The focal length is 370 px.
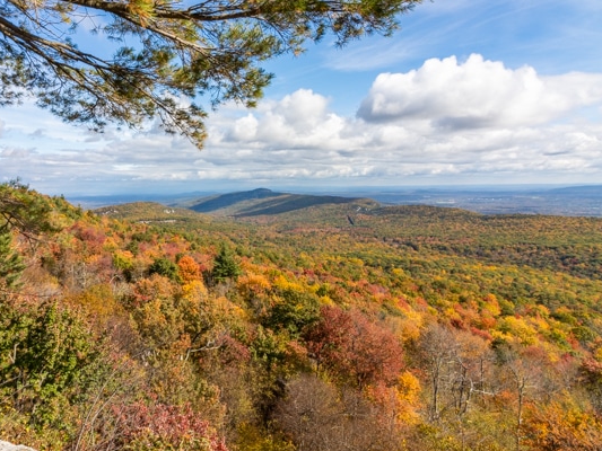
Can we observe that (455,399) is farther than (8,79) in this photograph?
Yes

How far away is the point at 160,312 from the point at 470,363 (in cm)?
2119

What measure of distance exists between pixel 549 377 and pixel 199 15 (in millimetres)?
32702

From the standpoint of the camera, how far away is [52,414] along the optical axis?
244 inches

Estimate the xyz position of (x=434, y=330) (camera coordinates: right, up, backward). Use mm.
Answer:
(8619, -7006, -28012)

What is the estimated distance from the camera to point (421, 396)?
26867 millimetres

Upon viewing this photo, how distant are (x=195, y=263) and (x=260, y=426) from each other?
73.0 ft

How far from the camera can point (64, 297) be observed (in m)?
14.0

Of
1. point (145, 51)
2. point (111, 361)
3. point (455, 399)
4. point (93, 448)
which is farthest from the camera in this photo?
point (455, 399)

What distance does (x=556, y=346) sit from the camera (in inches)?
1660

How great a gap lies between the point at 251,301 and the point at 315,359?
9197mm

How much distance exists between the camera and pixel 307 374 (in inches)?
751

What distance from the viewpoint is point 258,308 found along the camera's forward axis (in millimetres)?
26796

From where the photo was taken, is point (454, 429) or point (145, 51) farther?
point (454, 429)

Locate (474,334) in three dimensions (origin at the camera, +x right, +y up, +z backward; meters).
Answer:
(14.96, -9.49, -37.56)

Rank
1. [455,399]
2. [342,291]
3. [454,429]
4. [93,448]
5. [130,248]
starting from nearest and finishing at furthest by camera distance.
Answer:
[93,448]
[454,429]
[455,399]
[130,248]
[342,291]

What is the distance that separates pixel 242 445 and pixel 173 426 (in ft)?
28.1

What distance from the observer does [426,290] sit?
53.2 meters

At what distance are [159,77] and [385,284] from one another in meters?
51.5

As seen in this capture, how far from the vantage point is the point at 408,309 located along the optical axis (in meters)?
41.9

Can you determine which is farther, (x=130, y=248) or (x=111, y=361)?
(x=130, y=248)

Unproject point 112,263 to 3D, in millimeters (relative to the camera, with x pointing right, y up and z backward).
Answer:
(-15577, -3084, -28102)

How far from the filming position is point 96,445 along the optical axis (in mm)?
5673
